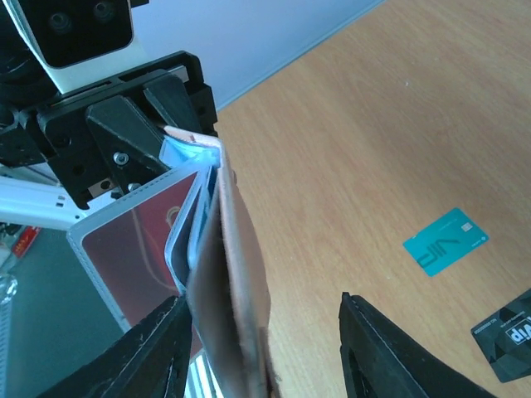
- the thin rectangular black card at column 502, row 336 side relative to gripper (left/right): right
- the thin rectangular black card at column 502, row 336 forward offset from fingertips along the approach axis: 17.8 cm
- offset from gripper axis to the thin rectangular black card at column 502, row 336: 25.5 cm to the right; 21.4 cm down
